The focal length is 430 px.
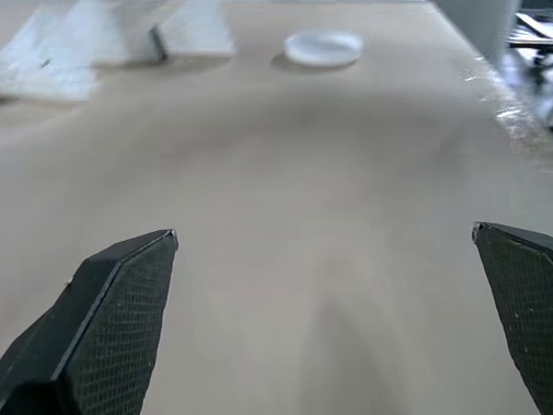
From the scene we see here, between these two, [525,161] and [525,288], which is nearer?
[525,288]

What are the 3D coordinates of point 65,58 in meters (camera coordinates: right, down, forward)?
(-0.160, -0.113, 0.333)

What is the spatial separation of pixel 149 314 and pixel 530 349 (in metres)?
0.072

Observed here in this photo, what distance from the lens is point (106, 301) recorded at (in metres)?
0.068

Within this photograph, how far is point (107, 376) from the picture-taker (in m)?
0.067

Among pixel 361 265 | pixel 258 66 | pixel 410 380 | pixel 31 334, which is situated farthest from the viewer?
pixel 258 66

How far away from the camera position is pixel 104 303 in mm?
67

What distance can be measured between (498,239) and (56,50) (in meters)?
0.344

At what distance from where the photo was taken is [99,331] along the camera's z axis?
0.213ft

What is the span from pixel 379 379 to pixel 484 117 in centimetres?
22.6

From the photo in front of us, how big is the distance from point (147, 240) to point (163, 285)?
11 millimetres

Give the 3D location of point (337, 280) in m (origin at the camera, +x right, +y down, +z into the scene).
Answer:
(0.026, 0.031, 0.179)

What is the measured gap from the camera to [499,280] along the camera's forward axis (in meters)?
0.090

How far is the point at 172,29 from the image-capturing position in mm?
382

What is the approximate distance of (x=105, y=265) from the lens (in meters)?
0.075

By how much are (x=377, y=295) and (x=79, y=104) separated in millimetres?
266

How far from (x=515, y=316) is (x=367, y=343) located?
3.02 inches

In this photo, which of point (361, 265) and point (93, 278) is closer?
point (93, 278)

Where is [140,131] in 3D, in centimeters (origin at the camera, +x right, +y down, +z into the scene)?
(-9.0, -5.0, 29.1)

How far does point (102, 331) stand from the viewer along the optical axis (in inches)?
2.59

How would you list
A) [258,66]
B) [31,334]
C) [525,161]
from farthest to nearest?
1. [258,66]
2. [525,161]
3. [31,334]

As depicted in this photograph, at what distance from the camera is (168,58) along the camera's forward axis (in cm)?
39.6
